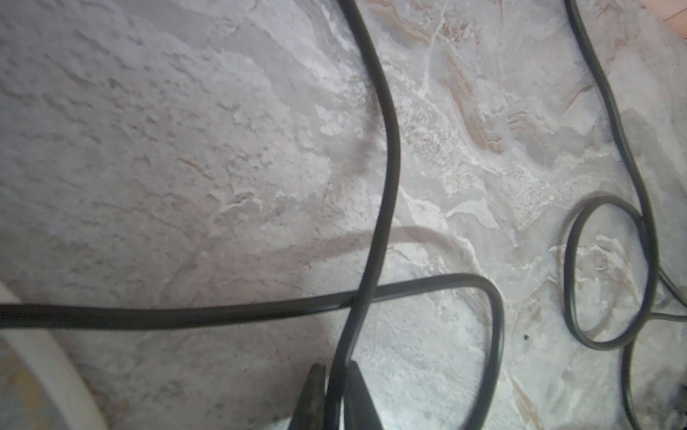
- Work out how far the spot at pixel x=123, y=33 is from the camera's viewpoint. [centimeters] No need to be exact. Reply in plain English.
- The range from the camera to the spot at pixel x=123, y=33 is 7 cm.
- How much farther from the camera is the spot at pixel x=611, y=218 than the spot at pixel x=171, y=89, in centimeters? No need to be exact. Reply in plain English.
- From the viewpoint, the spot at pixel x=611, y=218 is farther than the spot at pixel x=171, y=89 by approximately 12 cm.
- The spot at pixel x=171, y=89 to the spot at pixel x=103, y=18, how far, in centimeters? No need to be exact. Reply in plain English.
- The estimated distance from the spot at pixel x=103, y=18 to the spot at pixel x=171, y=89 is 2 cm.
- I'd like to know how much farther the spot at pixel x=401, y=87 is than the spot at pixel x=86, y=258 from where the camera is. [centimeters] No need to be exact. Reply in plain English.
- Compared with the spot at pixel x=86, y=258, the spot at pixel x=401, y=87 is farther from the lens by 5 cm.
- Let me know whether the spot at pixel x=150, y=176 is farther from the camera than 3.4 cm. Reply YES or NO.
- YES.
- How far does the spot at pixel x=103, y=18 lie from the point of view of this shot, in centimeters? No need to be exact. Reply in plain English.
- The z-distance from the camera to the spot at pixel x=103, y=18 is 7 cm.
